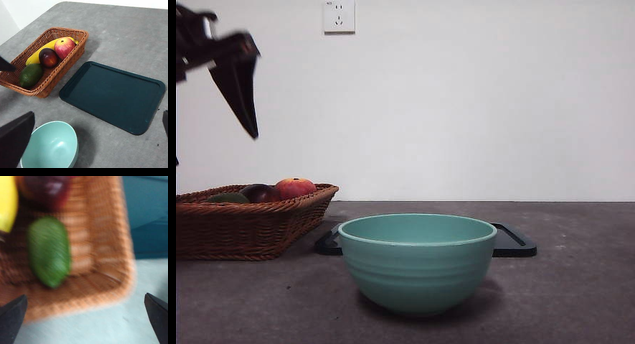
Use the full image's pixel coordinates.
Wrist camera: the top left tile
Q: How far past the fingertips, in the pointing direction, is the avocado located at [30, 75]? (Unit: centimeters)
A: approx. 37.9 centimetres
